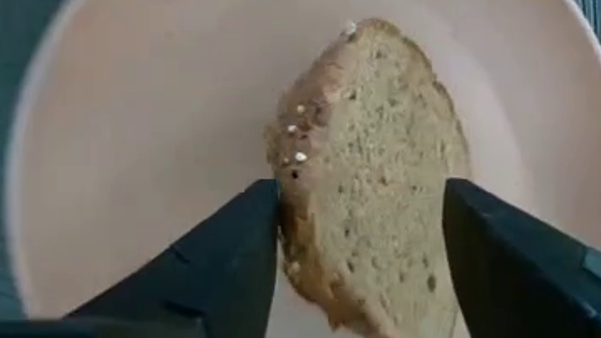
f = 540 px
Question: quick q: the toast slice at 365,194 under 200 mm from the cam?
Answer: yes

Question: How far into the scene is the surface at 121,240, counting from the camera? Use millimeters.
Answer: Depth: 178 mm.

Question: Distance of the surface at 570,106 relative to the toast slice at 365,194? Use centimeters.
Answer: Looks like 11.1 cm.

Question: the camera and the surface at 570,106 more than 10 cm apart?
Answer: yes

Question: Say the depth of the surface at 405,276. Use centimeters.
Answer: The camera is 12.8 cm from the surface at 405,276.

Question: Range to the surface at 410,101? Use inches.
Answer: Roughly 5.3 in.

